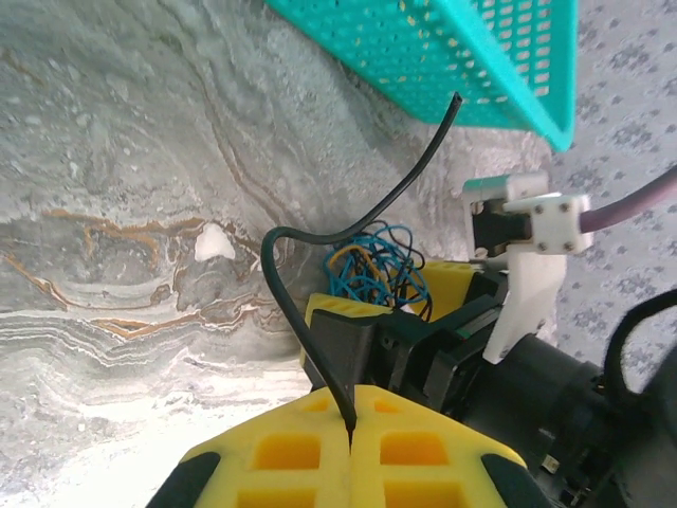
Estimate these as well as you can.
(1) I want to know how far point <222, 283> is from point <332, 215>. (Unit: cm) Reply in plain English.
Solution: roughly 8.7 cm
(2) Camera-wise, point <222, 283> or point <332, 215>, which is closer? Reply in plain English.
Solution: Closer: point <222, 283>
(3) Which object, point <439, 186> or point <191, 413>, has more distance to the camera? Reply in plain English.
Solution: Point <439, 186>, I'd say.
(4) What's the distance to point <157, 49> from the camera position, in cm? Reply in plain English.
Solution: Point <157, 49> sits about 17.7 cm away.
